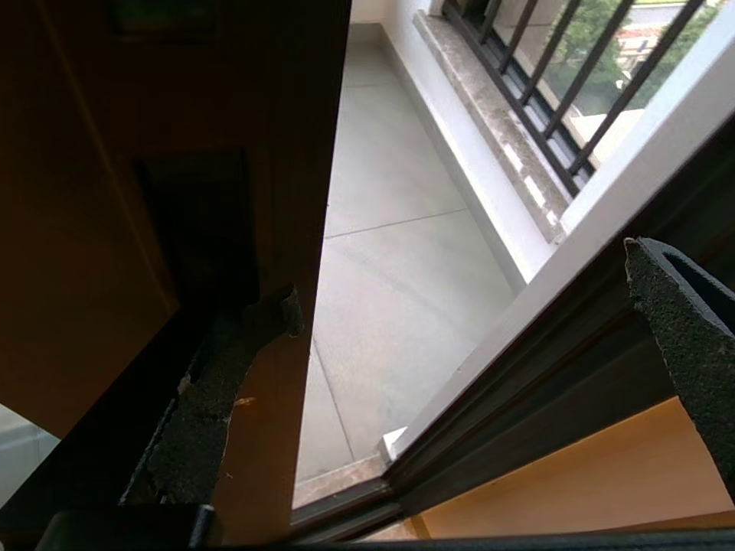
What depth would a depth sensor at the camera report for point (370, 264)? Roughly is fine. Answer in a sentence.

I'd say 1.4 m.

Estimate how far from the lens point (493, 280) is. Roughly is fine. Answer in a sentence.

It's about 1.5 m away.

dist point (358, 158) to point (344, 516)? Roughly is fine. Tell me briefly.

About 1.0 m apart.

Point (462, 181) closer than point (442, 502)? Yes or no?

no

